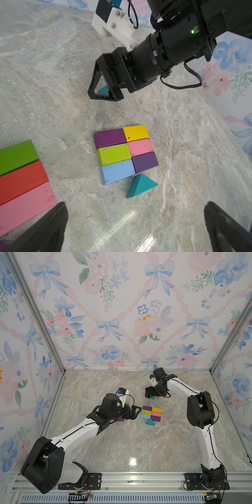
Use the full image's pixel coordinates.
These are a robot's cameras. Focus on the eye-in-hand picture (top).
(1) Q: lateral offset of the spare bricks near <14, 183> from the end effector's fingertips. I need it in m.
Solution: Best guess: 0.151 meters left.
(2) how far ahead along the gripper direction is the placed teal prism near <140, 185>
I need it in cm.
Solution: Close to 11.6 centimeters.
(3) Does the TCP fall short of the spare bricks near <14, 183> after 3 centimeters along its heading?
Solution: yes
